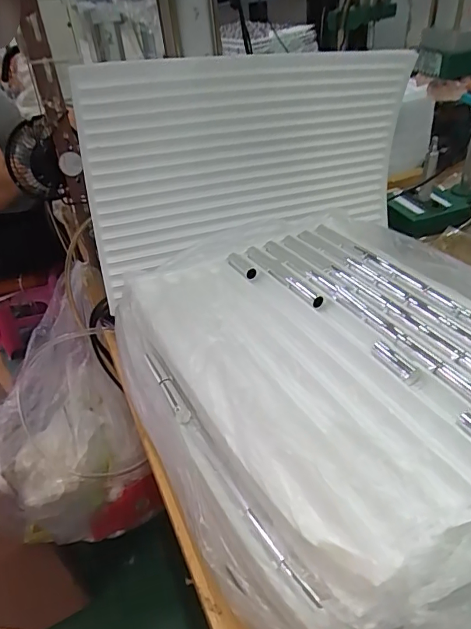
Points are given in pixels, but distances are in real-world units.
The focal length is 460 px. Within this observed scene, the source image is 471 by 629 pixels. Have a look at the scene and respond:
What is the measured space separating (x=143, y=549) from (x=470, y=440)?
0.95 m

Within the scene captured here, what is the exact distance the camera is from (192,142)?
623 mm

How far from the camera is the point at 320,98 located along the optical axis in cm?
65.6

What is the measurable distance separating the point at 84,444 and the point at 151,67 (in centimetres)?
61.5

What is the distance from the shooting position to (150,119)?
1.872ft

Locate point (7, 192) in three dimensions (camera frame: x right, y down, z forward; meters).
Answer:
(-0.535, -0.286, 1.085)

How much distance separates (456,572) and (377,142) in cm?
63.1

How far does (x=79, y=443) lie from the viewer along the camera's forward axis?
820 millimetres

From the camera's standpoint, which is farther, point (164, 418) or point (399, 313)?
point (399, 313)

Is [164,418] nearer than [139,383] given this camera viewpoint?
Yes

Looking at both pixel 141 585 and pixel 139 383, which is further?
pixel 141 585

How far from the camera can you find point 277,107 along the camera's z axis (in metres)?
0.64

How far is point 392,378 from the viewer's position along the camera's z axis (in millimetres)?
416

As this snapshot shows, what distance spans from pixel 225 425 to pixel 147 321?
0.588 feet

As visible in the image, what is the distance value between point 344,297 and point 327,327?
0.05m

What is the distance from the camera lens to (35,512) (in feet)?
2.50

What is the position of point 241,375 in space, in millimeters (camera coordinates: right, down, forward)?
(6, 56, 421)

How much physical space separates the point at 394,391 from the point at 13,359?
166.5 centimetres

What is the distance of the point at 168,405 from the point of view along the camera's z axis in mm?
449

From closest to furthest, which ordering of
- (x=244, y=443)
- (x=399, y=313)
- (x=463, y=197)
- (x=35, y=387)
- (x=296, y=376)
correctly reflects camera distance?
(x=244, y=443), (x=296, y=376), (x=399, y=313), (x=35, y=387), (x=463, y=197)

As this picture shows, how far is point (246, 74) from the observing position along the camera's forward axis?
57.9 centimetres

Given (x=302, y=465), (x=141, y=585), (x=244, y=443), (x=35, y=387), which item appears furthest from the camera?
(x=141, y=585)

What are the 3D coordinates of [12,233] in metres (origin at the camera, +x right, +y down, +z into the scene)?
(-0.601, -0.218, 1.244)
